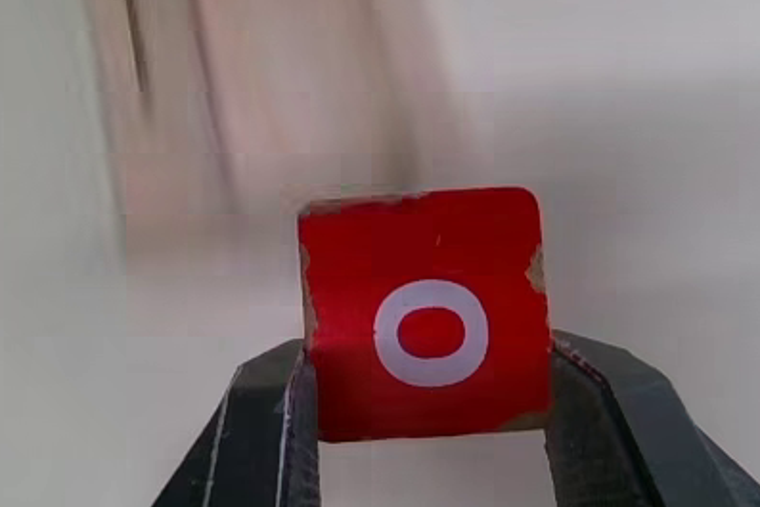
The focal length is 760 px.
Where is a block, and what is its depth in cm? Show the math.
Position in the image: (424, 316)
Edge pixels: (306, 326), (546, 304)
Size in the image = √((546 − 306)² + (326 − 304)²) = 241 px
True size ≈ 3.0 cm
Depth = focal length × true size ÷ size in the image = 760 × 3.0 ÷ 241 = 9.5 cm
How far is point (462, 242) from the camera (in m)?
0.095
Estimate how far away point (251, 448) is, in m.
0.071
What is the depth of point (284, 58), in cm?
13.8
